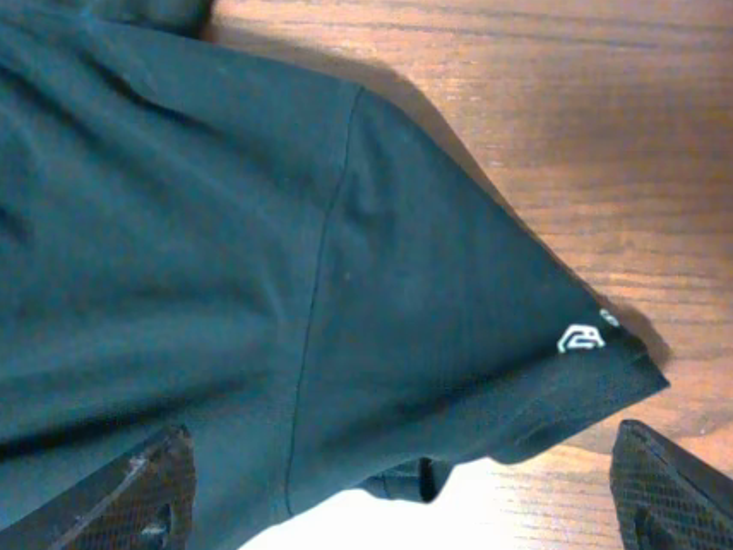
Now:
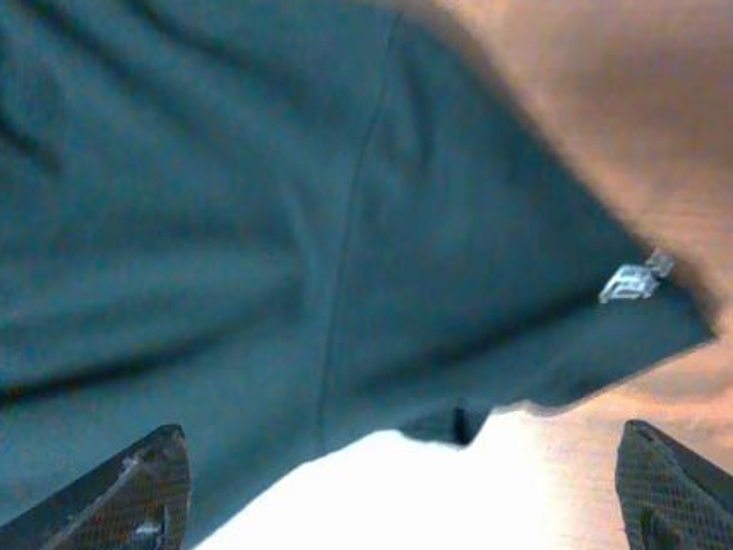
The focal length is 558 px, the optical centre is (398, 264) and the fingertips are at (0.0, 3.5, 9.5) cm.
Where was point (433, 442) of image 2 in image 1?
[398, 498]
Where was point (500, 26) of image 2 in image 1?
[455, 98]
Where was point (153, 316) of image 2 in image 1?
[120, 377]
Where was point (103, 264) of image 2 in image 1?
[69, 328]
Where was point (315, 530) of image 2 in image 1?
out of view
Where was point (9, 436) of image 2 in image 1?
out of view
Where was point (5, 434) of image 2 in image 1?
out of view
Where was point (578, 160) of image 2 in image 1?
[529, 223]
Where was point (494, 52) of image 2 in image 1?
[449, 122]
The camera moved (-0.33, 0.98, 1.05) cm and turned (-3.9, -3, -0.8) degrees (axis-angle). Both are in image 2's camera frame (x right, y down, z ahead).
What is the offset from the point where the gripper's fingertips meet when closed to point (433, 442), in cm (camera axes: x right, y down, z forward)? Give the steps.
Same point in image 1: (398, 498)
Lens distortion: small, but the parallax is too slight for a reliable depth
Depth by eye: about 23.7 cm
Right of the camera = (x - centre x) * depth / focal length = (433 - 398) * 23.7 / 558 = 1.5 cm
Down from the camera = (y - centre y) * depth / focal length = (442 - 264) * 23.7 / 558 = 7.6 cm
From the fingertips = (right, down, depth) - fingertips = (1.5, 7.6, 23.7) - (0.0, 3.5, 9.5) = (1.5, 4.1, 14.2) cm
Between the fingers? no
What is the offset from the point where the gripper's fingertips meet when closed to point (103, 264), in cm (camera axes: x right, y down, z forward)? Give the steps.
Same point in image 1: (69, 328)
Lens distortion: small
With the camera's turn undone = (69, 328) rotated by (3.9, 3, 0.8) degrees = (108, 284)
Shift in y = 284 - 264 = 20 px
Pixels from centre = 284 - 264 = 20 px
Depth = (focal length * move down - pixels from centre * move ahead) / shift = (558 * 0.98 - 20 * 1.05) / 20 = (546.84 - 21) / 20 = 525.84 / 20 = 26.3 cm
Right of the camera = (x - centre x) * depth / focal length = (103 - 398) * 26.3 / 558 = -13.9 cm
Down from the camera = (y - centre y) * depth / focal length = (264 - 264) * 26.3 / 558 = 0.0 cm
From the fingertips = (right, down, depth) - fingertips = (-13.9, 0.0, 26.3) - (0.0, 3.5, 9.5) = (-13.9, -3.5, 16.8) cm
Between the fingers? no
